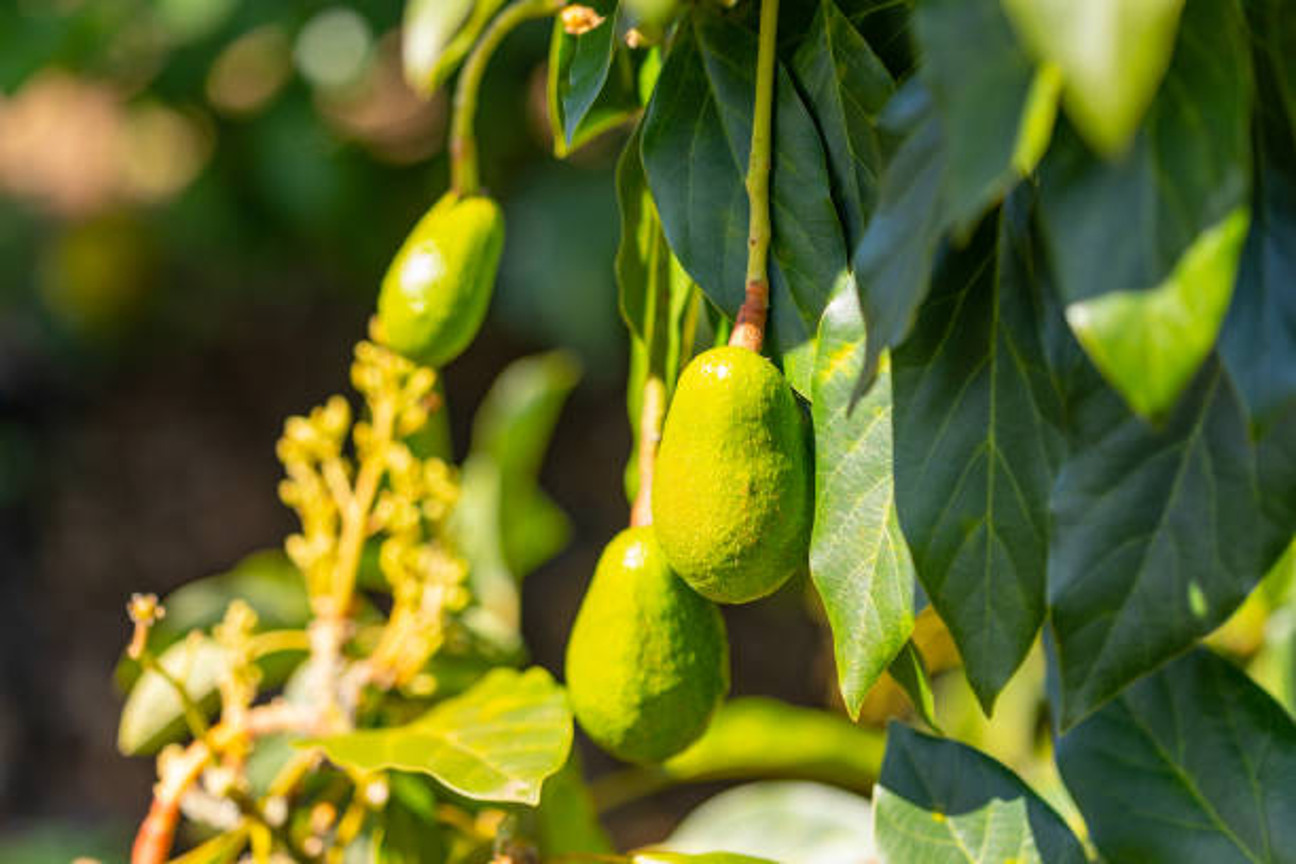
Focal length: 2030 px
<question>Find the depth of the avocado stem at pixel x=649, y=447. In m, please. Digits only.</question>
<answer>0.643</answer>
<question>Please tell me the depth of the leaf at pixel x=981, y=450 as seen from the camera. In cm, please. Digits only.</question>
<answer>57.9</answer>
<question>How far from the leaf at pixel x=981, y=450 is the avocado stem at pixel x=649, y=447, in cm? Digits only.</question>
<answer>11.5</answer>
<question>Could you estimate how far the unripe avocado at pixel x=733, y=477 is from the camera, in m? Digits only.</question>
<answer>0.574</answer>
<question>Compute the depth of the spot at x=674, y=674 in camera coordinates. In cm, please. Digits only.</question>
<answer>62.7</answer>
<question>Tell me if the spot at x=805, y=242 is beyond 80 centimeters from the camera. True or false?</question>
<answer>false</answer>
